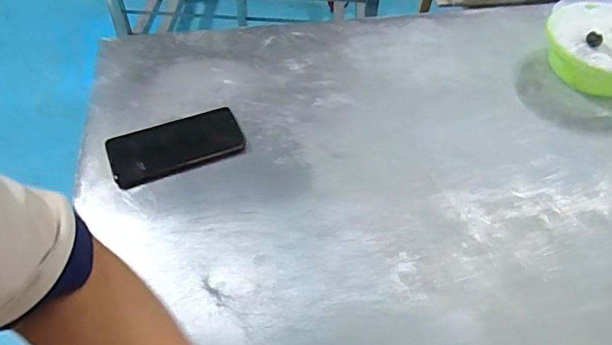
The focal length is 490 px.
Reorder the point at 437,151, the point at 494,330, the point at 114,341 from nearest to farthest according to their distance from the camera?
the point at 114,341 < the point at 494,330 < the point at 437,151

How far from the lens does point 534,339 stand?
46.1 centimetres

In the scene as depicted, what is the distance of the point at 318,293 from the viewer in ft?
1.606

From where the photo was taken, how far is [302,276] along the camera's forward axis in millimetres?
501

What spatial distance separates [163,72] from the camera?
0.710m

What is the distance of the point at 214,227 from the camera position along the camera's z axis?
54.2cm

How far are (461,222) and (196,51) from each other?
45.2 centimetres

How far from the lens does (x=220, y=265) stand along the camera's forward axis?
50.6 centimetres

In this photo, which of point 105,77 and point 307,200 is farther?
point 105,77

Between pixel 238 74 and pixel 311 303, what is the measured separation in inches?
14.37

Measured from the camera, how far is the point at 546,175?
597mm

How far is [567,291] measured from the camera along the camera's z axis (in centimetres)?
49.9

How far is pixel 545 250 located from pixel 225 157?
38.2cm

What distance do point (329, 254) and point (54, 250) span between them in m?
0.287

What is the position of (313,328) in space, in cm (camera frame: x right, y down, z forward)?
(0.7, 14.9, 46.6)

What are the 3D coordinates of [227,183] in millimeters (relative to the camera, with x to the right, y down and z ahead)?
(-94, 13, 581)

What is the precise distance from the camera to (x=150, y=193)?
1.848 ft

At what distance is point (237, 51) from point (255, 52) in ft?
0.088

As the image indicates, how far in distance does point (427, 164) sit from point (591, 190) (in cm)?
19.6

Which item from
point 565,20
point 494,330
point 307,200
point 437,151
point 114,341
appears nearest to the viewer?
point 114,341

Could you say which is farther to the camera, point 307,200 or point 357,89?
point 357,89

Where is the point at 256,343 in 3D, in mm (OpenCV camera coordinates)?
(-46, 159, 453)

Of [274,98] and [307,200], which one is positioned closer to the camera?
[307,200]
